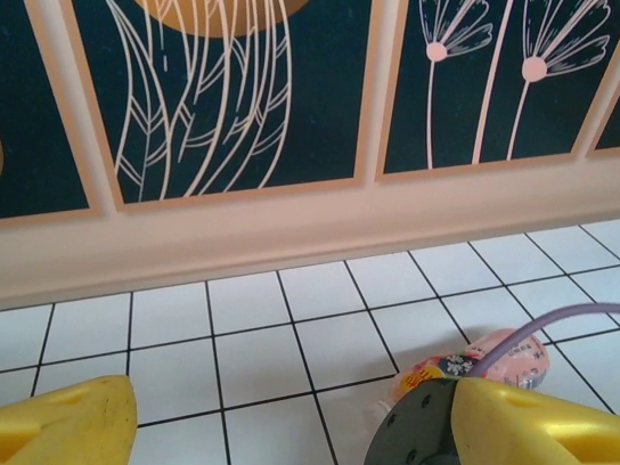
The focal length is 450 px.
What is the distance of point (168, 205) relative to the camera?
58.0 centimetres

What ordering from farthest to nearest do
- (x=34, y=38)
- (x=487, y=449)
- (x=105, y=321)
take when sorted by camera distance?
(x=105, y=321), (x=34, y=38), (x=487, y=449)

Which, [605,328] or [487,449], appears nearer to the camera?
[487,449]

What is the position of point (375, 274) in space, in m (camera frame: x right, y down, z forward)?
(0.092, 0.059, 0.641)

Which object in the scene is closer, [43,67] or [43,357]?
[43,67]

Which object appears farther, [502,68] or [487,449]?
[502,68]

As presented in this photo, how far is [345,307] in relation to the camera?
589mm

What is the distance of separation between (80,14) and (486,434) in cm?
49.8

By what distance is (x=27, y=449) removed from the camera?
2.43 inches

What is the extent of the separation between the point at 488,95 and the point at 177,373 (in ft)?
1.723

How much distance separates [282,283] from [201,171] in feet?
0.608

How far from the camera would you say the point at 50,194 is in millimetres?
528

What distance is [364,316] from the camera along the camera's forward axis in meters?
0.578

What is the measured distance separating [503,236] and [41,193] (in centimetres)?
65.7

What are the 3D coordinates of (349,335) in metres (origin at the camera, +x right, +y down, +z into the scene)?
(0.047, 0.126, 0.552)

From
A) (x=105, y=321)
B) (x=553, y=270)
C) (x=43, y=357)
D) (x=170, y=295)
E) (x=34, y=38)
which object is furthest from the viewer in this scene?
(x=553, y=270)

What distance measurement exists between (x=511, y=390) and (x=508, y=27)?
1.915 feet

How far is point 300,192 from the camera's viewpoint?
62.1 cm

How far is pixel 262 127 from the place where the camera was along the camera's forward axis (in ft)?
1.804

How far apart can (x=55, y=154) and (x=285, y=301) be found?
32.9cm

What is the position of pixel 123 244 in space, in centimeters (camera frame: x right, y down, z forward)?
(-25.3, 1.6, 59.9)

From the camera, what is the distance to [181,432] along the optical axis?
1.459 feet

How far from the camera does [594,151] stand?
71.8 cm
